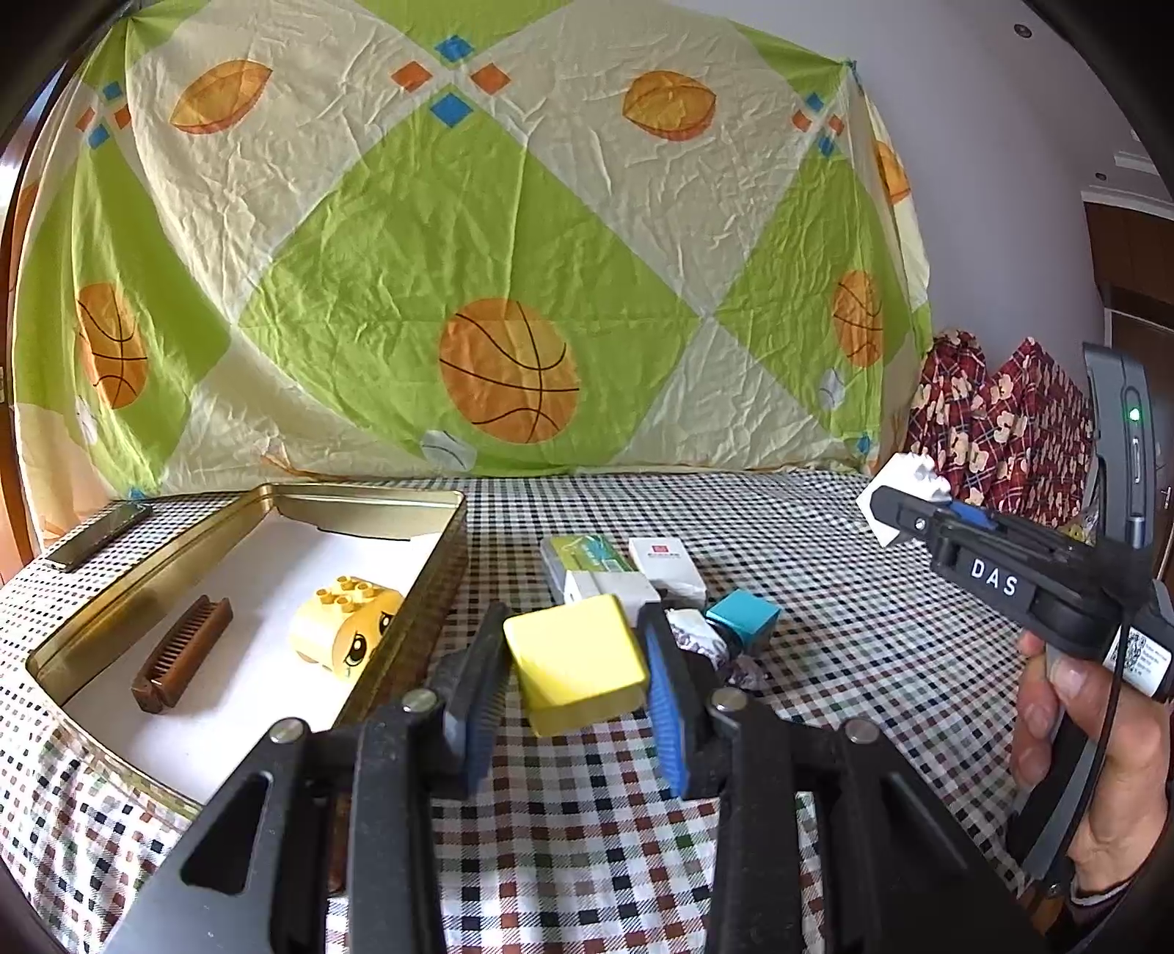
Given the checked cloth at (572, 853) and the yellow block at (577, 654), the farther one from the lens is the checked cloth.
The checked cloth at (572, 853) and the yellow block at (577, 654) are 10.0 cm apart.
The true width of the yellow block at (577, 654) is 2.8 cm.
